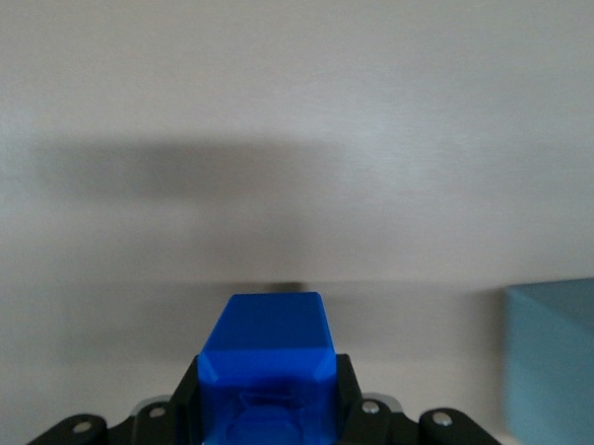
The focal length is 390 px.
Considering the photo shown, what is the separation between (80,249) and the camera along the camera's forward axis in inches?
8.53

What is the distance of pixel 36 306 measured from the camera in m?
0.220

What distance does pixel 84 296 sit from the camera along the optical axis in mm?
220

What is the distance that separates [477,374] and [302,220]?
5.62 inches

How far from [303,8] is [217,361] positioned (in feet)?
0.574

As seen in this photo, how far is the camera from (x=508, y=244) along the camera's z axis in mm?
223

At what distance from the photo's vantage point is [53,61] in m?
0.202

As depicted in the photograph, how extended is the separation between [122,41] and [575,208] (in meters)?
0.264

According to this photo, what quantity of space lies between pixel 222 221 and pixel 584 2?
22.4cm

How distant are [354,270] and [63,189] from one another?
0.166 m

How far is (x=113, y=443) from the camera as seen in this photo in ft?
0.328

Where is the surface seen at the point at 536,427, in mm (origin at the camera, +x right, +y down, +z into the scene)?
(122, 104, 194)

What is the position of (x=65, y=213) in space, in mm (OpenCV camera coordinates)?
(-127, -5, 214)

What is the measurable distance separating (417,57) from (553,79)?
2.99 inches

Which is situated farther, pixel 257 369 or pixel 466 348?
pixel 466 348

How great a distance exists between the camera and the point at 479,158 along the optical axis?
21.5cm

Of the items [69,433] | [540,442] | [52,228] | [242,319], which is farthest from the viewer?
[52,228]

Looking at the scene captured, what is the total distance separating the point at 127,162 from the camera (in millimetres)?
211

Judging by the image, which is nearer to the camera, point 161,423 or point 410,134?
point 161,423

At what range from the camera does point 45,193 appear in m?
0.212

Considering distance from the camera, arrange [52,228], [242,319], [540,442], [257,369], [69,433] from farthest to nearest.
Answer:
[52,228]
[540,442]
[242,319]
[257,369]
[69,433]

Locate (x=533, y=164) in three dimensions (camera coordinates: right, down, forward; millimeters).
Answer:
(132, -32, 216)
